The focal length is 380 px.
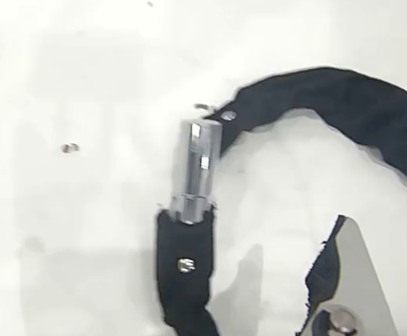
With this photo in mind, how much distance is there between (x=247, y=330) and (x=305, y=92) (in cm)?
12.6

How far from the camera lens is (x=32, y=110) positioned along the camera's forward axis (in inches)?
8.41

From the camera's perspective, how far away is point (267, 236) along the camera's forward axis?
20.4 cm

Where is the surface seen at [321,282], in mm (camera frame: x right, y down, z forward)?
(33, 32, 109)

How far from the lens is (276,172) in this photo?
21.5 cm

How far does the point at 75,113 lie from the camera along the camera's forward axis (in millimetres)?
215

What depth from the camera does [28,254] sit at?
0.19 meters

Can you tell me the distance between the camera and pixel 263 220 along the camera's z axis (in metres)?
0.21

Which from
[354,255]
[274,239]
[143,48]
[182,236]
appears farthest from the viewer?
[143,48]

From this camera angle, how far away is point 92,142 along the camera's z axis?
0.21 m

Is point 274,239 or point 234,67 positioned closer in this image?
point 274,239

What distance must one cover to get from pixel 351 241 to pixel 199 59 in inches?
6.02

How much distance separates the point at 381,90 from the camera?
207 millimetres

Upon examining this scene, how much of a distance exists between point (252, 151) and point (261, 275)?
6.8cm

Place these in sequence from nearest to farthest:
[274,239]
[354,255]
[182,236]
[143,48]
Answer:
[354,255], [182,236], [274,239], [143,48]

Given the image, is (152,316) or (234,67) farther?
(234,67)

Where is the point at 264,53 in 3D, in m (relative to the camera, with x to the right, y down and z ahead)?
(0.036, -0.068, 0.237)

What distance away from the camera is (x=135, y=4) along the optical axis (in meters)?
0.24

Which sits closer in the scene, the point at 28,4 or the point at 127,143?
the point at 127,143

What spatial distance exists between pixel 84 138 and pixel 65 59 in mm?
53

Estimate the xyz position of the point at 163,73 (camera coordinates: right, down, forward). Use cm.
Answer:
(-2.4, -5.6, 22.8)

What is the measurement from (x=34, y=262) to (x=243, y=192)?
119mm

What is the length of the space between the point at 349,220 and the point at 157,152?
0.12 metres
